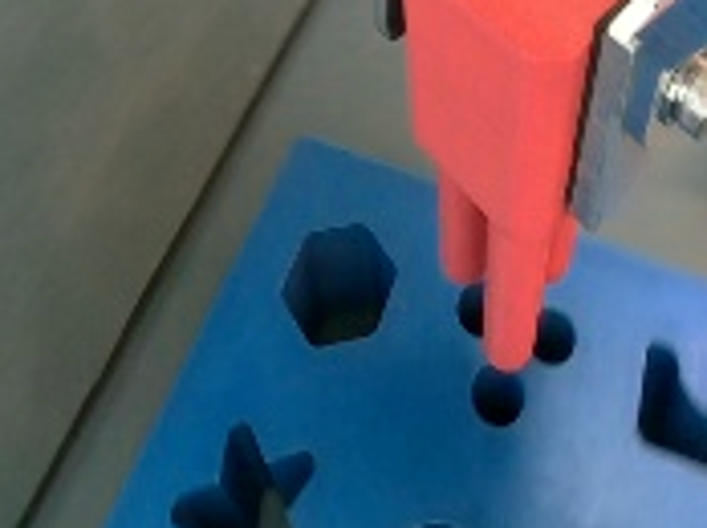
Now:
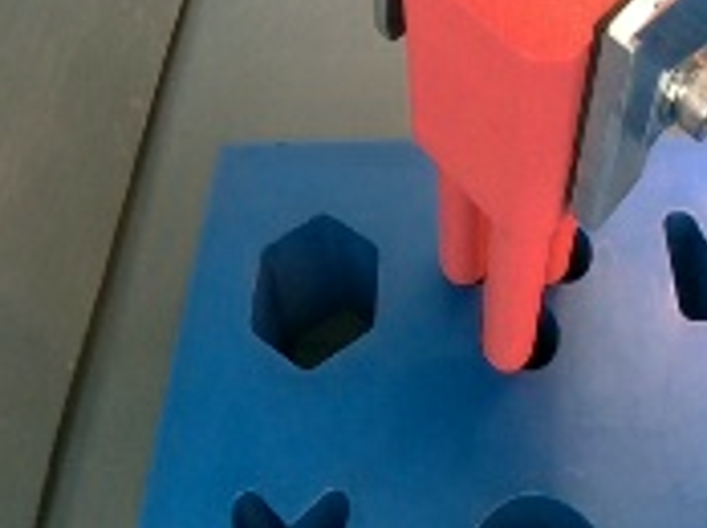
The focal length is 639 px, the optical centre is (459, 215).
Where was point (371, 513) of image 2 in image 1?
[330, 482]
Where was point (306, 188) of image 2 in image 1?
[354, 197]
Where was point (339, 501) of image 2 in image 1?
[307, 460]
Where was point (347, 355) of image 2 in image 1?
[347, 347]
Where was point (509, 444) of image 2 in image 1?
[454, 478]
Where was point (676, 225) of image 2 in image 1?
[662, 353]
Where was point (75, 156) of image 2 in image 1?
[195, 98]
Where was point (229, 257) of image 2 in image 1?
[280, 230]
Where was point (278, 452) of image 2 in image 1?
[274, 401]
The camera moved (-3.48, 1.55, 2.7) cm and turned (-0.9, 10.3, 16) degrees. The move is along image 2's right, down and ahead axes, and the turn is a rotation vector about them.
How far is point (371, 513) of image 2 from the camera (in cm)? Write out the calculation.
Same point in image 1: (330, 482)
Lens distortion: small, but non-square pixels can throw off triangulation
Estimated depth ≈ 17.0 cm
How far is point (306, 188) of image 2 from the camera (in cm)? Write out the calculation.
Same point in image 1: (354, 197)
Lens distortion: small
Without the rotation = (354, 197) rotated by (0.9, -10.3, -16) degrees = (230, 234)
Shift in x = 230 - 306 = -76 px
Pixels from centre = 230 - 459 = -229 px
Depth = (focal length · move right - pixels from centre · move ahead) / shift = (639 · (-3.48) - (-229) · 2.7) / (-76) = (-2223.72 - (-618.3)) / (-76) = -1605.42 / (-76) = 21.1 cm
